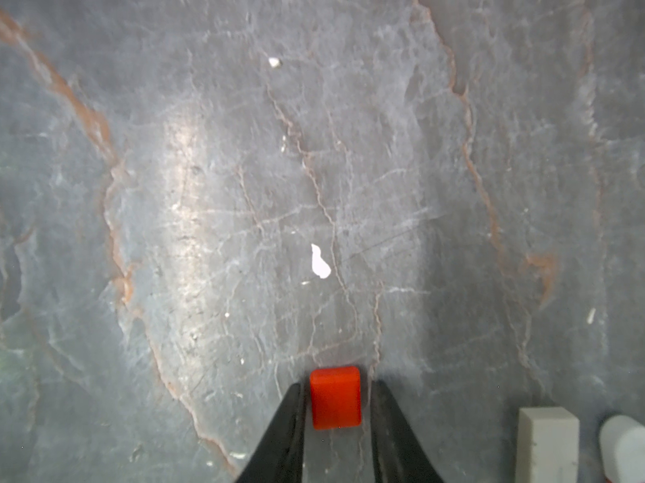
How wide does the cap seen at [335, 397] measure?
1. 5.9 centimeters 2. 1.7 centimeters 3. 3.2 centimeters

2. 1.7 centimeters

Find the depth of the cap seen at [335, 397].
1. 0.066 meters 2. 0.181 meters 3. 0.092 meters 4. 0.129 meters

3. 0.092 meters

